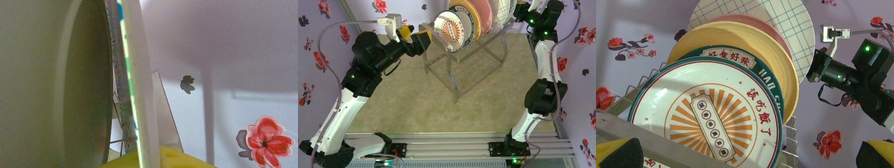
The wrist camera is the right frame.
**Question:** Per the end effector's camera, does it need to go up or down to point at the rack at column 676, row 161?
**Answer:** down

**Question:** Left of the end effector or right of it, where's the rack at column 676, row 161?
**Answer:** left

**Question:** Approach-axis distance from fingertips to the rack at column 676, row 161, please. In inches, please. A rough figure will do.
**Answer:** 2

